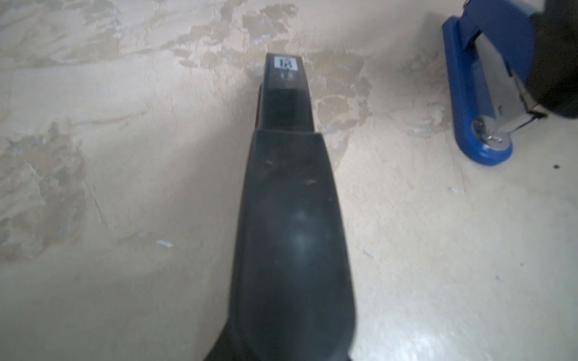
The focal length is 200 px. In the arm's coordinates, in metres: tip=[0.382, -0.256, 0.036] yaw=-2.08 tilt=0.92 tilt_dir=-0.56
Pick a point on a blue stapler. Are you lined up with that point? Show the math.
Blue stapler: at (466, 93)
Going straight down, the gripper lands at: (273, 289)
Gap right in the picture: about 0.155 m
Gap up in the picture: about 0.128 m
Picture right, in the arm's axes = (cos(yaw), sin(yaw)) = (cos(-2.08), sin(-2.08)) = (-0.487, -0.873)
Picture up, in the arm's axes = (-sin(yaw), cos(yaw)) = (0.873, -0.487)
Move = gap right * picture right + gap up * picture up = 0.155 * (-0.487, -0.873) + 0.128 * (0.873, -0.487) = (0.036, -0.198) m
Target = tip + move = (0.382, -0.256) + (0.036, -0.198) = (0.418, -0.454) m
Distance to move = sqrt(0.036^2 + (-0.198)^2) = 0.201 m
Lined up (within 0.02 m)? 0.201 >= 0.02, so no
